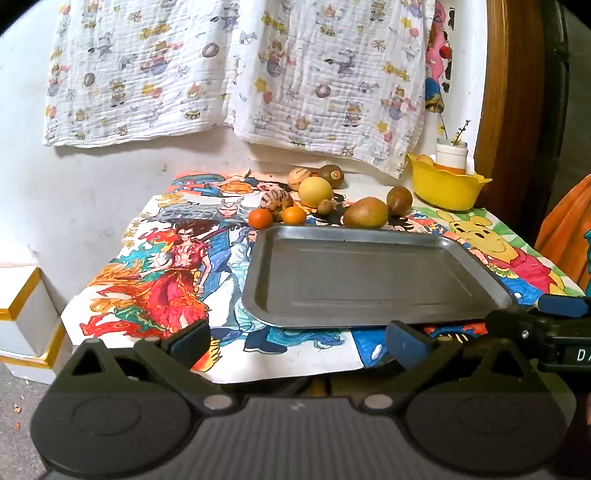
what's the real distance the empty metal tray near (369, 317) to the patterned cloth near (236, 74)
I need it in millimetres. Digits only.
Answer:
519
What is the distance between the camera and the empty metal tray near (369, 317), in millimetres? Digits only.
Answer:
222
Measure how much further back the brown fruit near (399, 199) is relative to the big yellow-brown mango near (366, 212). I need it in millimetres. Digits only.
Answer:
91
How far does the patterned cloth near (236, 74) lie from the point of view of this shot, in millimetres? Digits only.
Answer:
457
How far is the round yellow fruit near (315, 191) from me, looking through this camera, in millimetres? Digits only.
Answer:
465
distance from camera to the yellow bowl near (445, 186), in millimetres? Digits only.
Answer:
530
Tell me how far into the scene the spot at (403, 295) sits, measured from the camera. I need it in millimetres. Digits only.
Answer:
281
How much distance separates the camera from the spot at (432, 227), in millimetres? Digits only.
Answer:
448
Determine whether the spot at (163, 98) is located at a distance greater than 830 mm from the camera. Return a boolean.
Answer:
False
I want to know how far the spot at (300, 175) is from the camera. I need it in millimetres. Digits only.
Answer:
544
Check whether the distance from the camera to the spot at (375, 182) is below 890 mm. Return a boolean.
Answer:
True
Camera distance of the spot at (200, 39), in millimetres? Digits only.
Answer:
410
